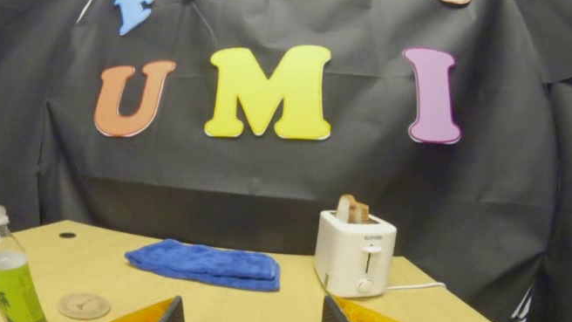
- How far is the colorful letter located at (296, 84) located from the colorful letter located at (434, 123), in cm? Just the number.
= 39.6
